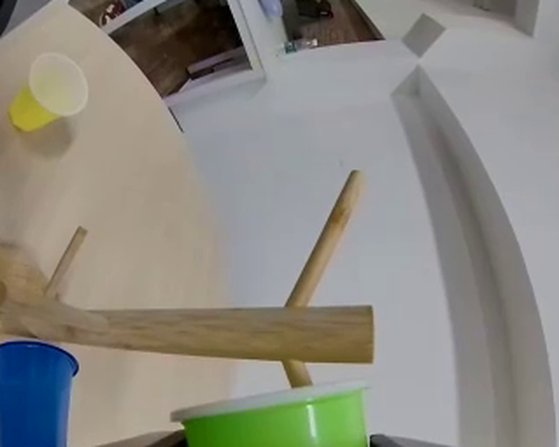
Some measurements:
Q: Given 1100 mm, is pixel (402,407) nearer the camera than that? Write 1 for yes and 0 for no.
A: 1
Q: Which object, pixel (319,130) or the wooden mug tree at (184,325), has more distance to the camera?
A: Pixel (319,130)
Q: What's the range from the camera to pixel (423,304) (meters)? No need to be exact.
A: 0.65 m
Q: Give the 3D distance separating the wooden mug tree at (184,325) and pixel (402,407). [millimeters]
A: 640 mm
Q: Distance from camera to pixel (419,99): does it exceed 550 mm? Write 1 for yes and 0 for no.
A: 1
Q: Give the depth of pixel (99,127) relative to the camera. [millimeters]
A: 365 mm
